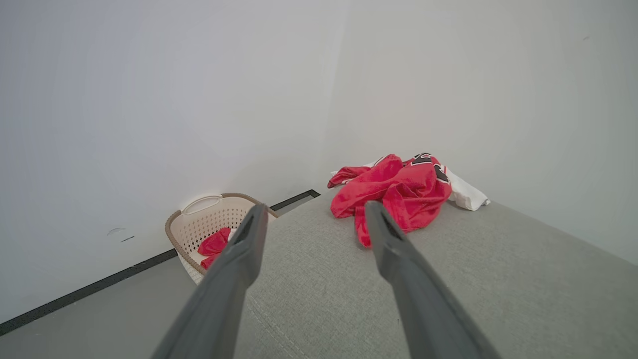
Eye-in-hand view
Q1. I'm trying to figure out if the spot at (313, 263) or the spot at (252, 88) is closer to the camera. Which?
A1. The spot at (313, 263).

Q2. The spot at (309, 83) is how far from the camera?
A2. 77.3 centimetres.

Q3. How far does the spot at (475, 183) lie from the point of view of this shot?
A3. 64.7 centimetres.

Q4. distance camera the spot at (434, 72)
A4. 63.2 centimetres.

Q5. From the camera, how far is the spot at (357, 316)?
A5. 24.9 centimetres.

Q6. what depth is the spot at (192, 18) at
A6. 46.8 centimetres.

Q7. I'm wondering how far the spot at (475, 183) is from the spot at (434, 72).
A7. 31.5 centimetres.

